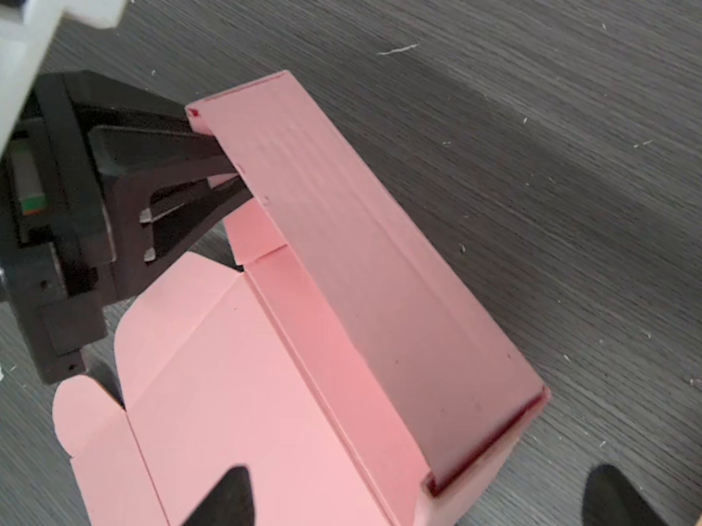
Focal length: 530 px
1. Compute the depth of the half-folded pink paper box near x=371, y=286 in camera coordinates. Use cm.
It's about 16.2 centimetres away.
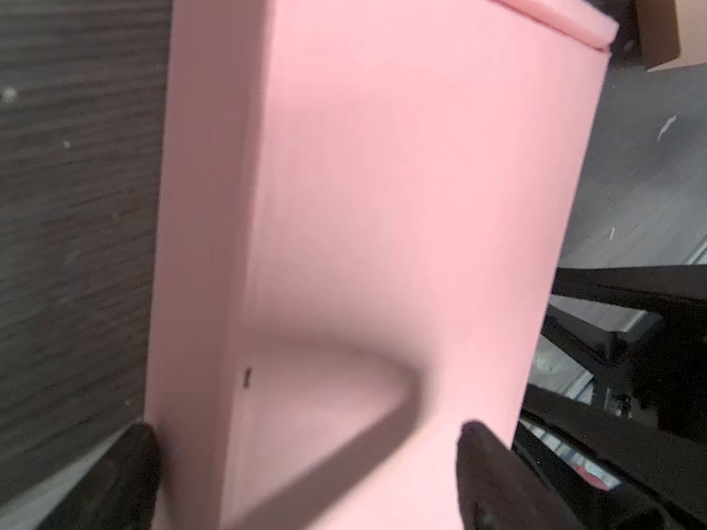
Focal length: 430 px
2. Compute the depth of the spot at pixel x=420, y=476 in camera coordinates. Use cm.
It's about 12.1 centimetres away.
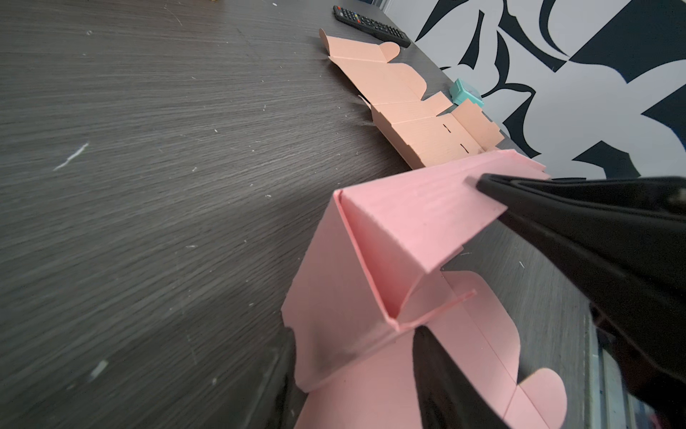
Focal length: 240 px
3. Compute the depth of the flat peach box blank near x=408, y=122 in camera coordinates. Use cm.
It's about 36.1 centimetres away.
